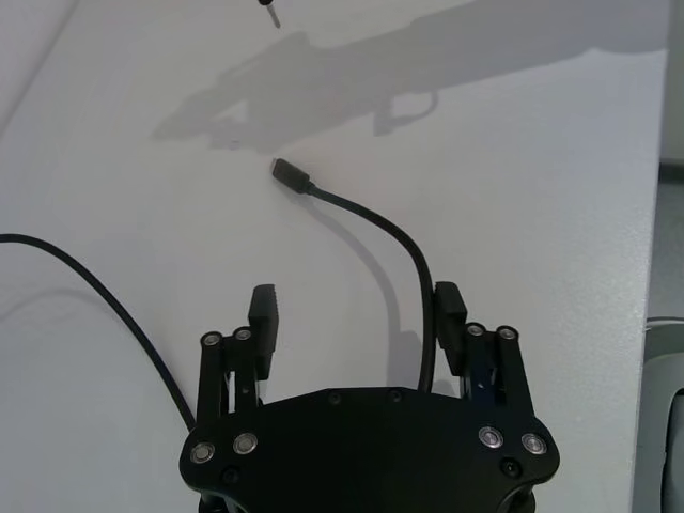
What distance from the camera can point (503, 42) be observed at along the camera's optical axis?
276 mm

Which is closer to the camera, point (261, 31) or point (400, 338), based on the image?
point (400, 338)

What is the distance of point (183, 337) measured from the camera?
0.254 m

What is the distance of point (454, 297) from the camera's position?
16.3 centimetres

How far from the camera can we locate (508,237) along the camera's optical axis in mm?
223

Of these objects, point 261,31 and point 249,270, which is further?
point 261,31

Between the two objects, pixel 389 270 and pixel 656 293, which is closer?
pixel 389 270

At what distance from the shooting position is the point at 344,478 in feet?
0.306

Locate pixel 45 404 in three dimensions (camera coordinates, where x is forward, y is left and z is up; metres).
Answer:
(0.264, 0.188, -0.093)

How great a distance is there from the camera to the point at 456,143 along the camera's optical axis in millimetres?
255

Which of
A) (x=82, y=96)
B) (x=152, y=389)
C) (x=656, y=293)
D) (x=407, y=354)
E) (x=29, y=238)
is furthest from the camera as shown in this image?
(x=656, y=293)

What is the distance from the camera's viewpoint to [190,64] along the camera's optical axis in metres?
0.367

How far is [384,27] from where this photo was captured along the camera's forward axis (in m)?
0.313

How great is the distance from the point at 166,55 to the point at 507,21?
11.59 inches

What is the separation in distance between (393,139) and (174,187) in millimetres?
163

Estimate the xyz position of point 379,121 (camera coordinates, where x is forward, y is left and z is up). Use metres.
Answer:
(0.278, -0.026, 0.091)

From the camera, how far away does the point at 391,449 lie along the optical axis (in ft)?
0.326

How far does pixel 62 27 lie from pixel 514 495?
1.976 feet

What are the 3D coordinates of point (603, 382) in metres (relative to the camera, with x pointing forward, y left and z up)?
(0.186, -0.117, -0.055)

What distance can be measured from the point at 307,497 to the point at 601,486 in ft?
0.484

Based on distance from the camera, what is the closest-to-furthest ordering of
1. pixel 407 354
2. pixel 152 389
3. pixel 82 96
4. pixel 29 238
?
pixel 407 354, pixel 152 389, pixel 29 238, pixel 82 96

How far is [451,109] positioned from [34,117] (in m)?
0.396

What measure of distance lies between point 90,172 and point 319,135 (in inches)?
8.06
